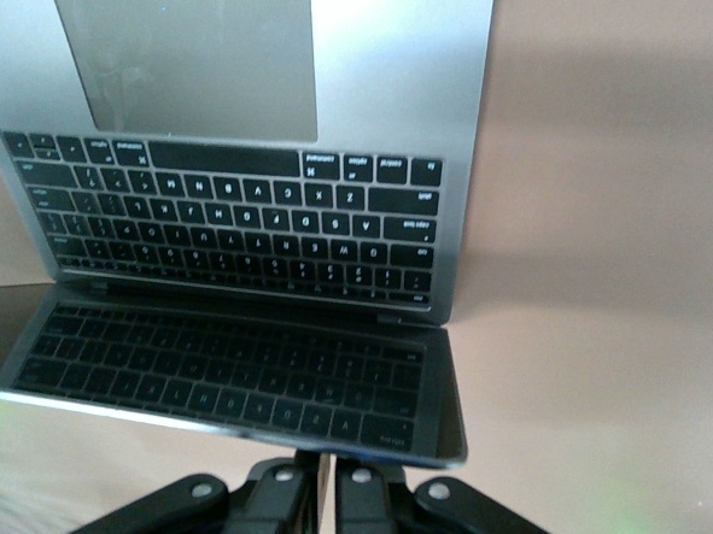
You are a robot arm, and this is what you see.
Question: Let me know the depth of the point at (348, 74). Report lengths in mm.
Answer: Roughly 237 millimeters.

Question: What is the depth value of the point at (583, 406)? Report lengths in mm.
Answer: Roughly 346 millimeters.

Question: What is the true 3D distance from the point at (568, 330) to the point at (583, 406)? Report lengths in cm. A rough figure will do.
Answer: Roughly 8 centimeters.

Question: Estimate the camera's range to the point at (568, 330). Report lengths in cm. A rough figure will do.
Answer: Roughly 31 centimeters.

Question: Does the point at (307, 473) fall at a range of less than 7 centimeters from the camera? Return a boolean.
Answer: False

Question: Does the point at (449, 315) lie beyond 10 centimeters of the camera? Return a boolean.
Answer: True

